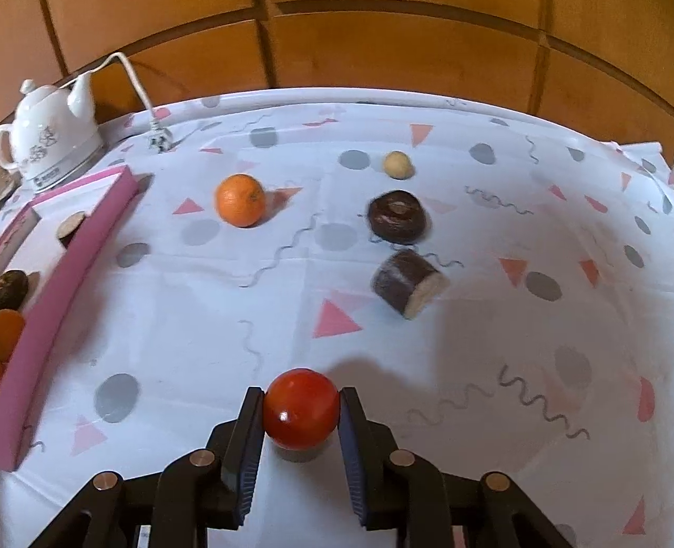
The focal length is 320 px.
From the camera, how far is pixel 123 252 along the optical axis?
219mm

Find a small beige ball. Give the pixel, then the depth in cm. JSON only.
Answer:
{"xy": [398, 165], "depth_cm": 27.6}

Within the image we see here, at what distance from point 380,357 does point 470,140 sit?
266mm

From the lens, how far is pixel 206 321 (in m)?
0.177

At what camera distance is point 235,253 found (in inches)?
8.55

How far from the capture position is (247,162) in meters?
0.308

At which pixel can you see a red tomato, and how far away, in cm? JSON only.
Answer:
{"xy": [302, 407], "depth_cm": 10.3}

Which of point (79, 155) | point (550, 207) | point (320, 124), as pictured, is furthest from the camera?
point (79, 155)

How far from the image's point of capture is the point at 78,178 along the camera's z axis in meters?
0.362

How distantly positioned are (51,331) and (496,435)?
28.3cm

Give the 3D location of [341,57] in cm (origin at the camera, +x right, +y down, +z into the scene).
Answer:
(1.5, -30.0, 37.5)

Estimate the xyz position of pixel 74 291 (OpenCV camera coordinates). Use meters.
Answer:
(-0.199, 0.007, 0.188)

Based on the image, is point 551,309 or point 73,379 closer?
point 73,379

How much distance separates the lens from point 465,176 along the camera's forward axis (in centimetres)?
29.0

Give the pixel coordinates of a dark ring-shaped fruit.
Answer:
(397, 216)

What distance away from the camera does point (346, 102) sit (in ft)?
1.333

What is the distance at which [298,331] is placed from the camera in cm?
17.4

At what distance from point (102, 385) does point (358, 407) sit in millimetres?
149

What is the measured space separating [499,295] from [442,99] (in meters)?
0.327

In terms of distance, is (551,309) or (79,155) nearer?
(551,309)
